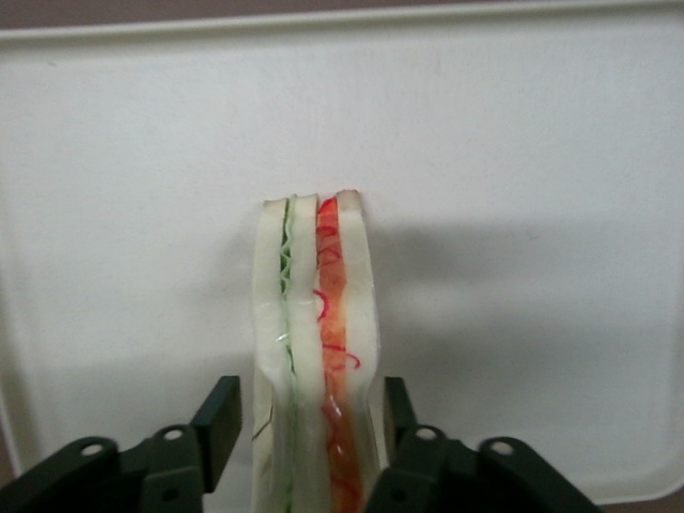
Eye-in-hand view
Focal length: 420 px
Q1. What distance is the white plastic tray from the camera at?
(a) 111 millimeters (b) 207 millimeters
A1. (b) 207 millimeters

